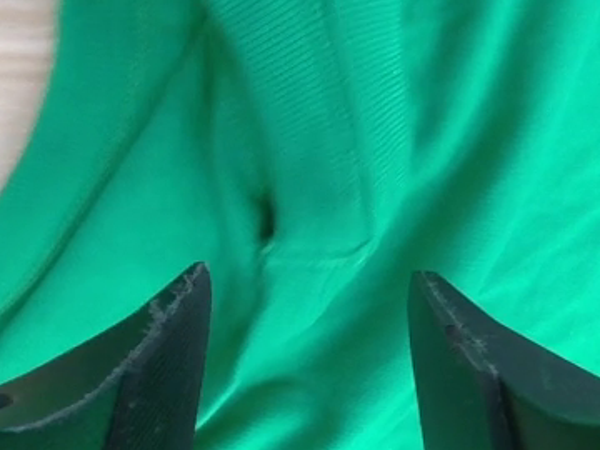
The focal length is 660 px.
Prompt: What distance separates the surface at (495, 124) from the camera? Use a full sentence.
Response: The surface at (495, 124) has a depth from the camera of 204 mm.

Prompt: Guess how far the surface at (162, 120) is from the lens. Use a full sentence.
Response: Relative to the camera, the surface at (162, 120) sits at a depth of 181 mm.

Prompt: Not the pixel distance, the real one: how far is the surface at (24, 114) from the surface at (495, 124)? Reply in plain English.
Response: Straight-line distance, the surface at (24, 114) to the surface at (495, 124): 137 mm.

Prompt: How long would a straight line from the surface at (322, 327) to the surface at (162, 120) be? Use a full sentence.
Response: distance from the surface at (322, 327) to the surface at (162, 120) is roughly 86 mm

